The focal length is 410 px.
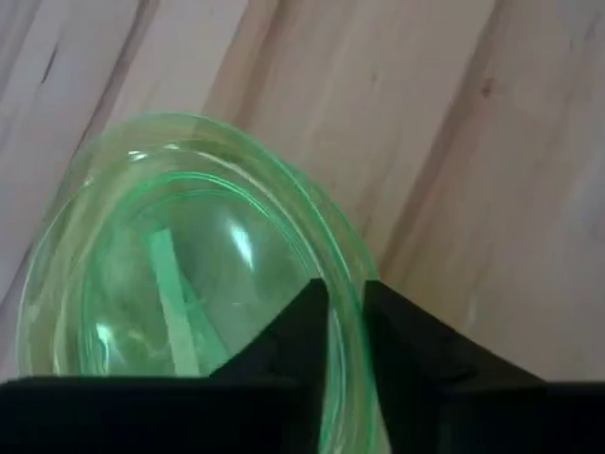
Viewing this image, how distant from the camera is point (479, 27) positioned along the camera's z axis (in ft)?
0.444

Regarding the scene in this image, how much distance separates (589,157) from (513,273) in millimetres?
43

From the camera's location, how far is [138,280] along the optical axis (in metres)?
0.155

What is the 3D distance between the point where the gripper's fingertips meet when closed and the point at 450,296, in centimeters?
4.3

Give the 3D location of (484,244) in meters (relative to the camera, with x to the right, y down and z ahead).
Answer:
(0.059, 0.006, 0.130)

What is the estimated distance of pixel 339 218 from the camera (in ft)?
0.464

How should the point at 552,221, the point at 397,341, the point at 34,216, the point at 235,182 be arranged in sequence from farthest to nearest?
1. the point at 34,216
2. the point at 235,182
3. the point at 552,221
4. the point at 397,341

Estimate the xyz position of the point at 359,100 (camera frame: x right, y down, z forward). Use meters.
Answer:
(0.020, -0.045, 0.144)

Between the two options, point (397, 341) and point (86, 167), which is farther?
point (86, 167)

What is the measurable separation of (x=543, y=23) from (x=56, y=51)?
0.633 ft

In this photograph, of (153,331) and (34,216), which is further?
(34,216)

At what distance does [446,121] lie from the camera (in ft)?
0.447

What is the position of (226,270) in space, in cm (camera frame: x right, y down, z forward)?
(-2.8, 1.6, 15.0)

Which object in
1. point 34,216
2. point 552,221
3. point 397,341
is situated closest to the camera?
point 397,341

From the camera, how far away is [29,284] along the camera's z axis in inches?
6.67

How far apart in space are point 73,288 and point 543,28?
0.630ft

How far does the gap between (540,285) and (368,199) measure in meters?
0.061

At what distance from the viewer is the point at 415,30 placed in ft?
0.462

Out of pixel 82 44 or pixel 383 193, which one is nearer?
pixel 383 193

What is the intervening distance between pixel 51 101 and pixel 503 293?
19.6 cm

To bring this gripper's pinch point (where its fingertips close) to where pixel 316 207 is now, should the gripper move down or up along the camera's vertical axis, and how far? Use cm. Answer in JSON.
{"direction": "up", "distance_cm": 2.7}

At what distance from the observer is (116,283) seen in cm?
15.7

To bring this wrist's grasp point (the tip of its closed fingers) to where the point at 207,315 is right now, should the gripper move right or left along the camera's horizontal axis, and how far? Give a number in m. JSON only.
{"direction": "left", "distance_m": 0.047}

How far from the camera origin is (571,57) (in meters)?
0.128

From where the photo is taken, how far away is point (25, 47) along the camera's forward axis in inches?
7.26

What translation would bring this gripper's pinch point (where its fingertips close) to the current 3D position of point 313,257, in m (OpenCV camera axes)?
(-0.009, -0.009, 0.031)

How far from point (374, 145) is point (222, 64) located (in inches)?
2.68
